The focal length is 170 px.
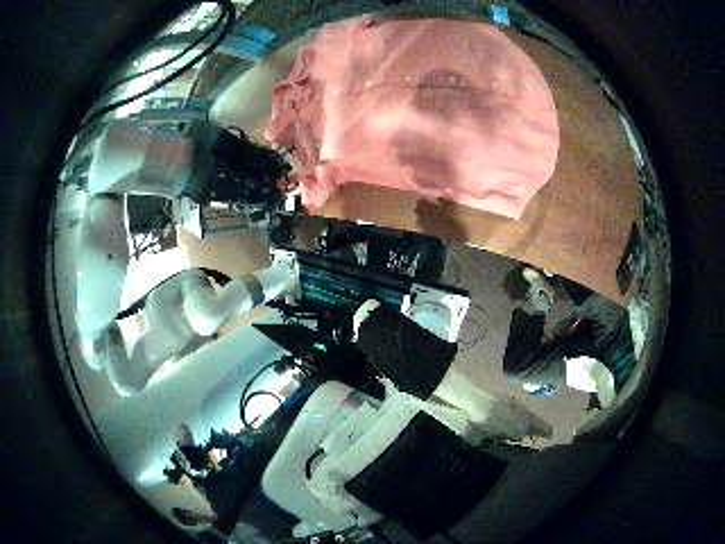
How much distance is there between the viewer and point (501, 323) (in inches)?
33.12

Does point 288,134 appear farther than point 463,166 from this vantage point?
Yes

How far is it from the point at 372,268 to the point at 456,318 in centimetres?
23.1

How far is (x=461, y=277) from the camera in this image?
0.91 m

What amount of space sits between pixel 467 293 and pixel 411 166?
284mm

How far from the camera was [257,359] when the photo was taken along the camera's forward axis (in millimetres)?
594

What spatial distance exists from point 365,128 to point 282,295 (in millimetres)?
527

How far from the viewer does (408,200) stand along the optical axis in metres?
0.28

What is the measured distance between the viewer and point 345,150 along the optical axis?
0.984ft

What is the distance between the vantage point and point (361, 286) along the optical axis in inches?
17.22

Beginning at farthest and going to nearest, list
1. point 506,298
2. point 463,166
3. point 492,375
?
point 492,375 > point 506,298 > point 463,166

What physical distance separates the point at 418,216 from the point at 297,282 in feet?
1.34

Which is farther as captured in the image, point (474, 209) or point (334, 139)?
point (334, 139)

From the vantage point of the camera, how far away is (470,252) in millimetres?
853

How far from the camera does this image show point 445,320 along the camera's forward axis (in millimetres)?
332

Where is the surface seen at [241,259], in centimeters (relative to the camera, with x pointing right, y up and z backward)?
(-154.6, 10.8, -203.6)

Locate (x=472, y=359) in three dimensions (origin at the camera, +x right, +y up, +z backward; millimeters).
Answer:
(852, -672, -1000)

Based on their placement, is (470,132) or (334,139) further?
(334,139)

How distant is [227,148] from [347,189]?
0.23 meters

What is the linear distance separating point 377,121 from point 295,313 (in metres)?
0.59

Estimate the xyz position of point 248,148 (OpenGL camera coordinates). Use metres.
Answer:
(-0.143, 0.158, -0.172)

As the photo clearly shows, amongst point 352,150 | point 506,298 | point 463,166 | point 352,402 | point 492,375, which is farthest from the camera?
point 492,375

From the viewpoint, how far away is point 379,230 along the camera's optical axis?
0.76 metres
